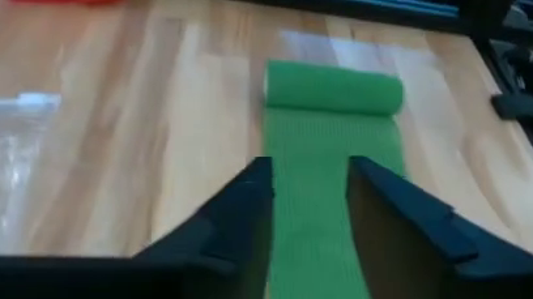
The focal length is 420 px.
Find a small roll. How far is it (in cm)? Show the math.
Location: (303, 86)
Edge pixels: (265, 82), (403, 98)
Size in pixels = √((403 − 265)² + (98 − 82)²) = 139 px
Actual size ≈ 10.9 cm
Distance from the camera = focal length × actual size / size in pixels = 420 × 10.9 / 139 = 32.9 cm
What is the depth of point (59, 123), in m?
0.276
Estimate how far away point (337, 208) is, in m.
0.268
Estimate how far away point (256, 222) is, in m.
0.072
